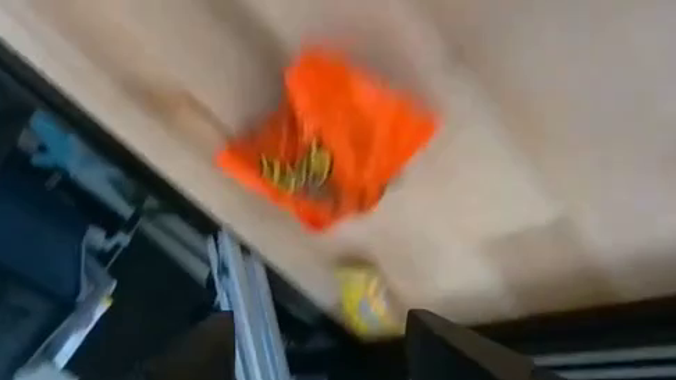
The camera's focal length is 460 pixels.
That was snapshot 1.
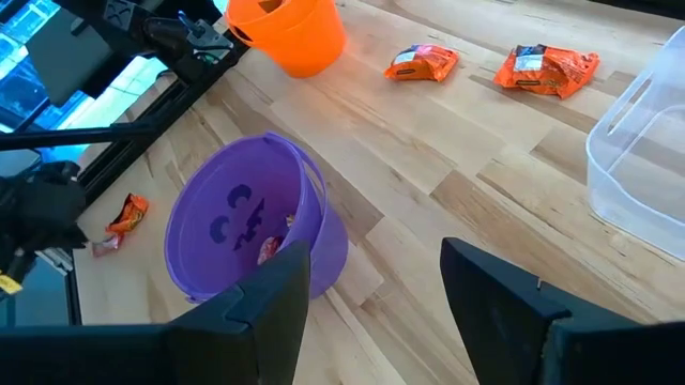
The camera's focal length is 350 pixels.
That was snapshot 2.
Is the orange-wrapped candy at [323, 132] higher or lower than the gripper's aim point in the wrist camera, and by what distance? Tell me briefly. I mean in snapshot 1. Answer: I'd say 1.7 inches up.
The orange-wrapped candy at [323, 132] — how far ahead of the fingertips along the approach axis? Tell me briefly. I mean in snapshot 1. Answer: 1.4 inches forward.
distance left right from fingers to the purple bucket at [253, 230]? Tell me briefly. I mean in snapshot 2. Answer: That's 4.7 inches to the left.
